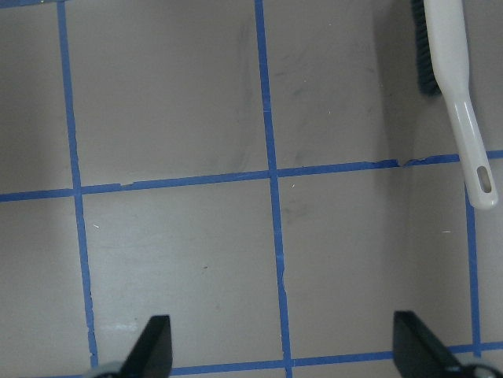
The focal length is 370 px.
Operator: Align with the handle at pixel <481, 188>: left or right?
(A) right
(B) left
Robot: A
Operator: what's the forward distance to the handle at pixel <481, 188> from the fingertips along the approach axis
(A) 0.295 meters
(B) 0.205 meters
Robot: B
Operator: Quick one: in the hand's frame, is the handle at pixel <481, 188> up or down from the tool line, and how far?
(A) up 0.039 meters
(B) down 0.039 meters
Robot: A
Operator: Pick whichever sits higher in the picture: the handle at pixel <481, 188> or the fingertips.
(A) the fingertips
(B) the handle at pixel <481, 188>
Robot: B
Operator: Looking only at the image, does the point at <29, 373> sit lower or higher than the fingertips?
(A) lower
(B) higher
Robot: A
